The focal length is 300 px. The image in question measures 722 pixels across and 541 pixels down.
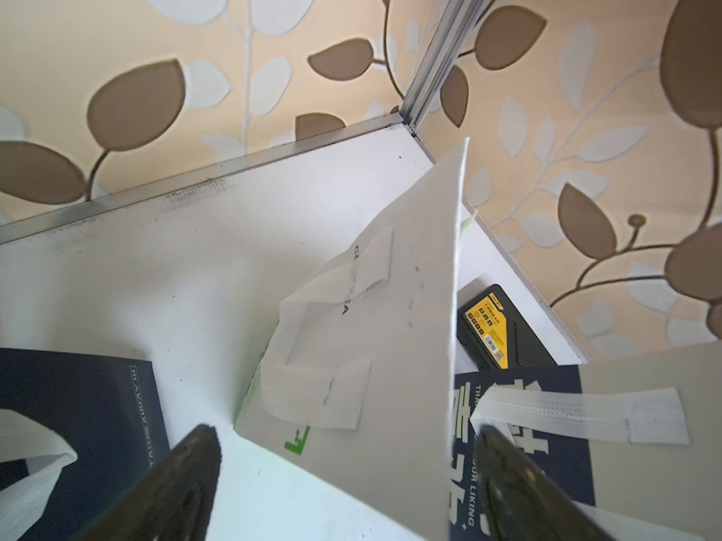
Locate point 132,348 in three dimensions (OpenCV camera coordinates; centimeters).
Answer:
(-22.0, 7.0, 28.0)

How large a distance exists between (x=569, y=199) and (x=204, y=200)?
19.53 inches

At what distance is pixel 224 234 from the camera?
35.3 cm

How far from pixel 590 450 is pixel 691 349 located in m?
0.07

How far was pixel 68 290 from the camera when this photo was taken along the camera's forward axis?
28.3cm

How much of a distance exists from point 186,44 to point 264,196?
16.2 centimetres

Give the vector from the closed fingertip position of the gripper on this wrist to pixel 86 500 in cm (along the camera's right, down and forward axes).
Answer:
(-15.0, 7.1, 6.7)

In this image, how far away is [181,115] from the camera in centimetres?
32.6

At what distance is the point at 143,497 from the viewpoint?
0.07 m

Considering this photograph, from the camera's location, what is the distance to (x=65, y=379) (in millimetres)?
173

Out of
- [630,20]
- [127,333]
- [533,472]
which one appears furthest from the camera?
[630,20]

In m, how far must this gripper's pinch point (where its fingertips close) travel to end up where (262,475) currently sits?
0.23

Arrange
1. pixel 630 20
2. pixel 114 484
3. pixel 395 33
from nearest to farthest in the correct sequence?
pixel 114 484
pixel 630 20
pixel 395 33

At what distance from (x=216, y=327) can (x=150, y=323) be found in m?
0.06

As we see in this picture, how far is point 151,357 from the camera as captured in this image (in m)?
0.28

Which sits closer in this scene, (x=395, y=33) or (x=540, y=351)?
(x=540, y=351)

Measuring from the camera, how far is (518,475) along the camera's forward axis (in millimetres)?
74

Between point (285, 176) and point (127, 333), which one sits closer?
point (127, 333)

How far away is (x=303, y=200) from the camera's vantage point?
40.6 centimetres

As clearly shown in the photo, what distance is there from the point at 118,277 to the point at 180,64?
21.0 centimetres

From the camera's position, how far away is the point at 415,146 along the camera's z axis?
0.51m

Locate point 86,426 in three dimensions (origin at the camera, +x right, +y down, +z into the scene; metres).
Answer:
(-0.166, 0.088, 0.175)

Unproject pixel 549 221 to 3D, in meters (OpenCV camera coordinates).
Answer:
(0.288, -0.071, 0.479)

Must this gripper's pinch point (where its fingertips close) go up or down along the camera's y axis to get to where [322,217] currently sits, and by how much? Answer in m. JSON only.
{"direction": "up", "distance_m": 0.118}

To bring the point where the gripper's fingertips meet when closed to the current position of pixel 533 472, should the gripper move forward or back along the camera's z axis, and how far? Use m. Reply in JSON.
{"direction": "back", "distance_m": 0.020}

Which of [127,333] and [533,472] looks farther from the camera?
[127,333]

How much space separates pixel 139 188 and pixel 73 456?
290 millimetres
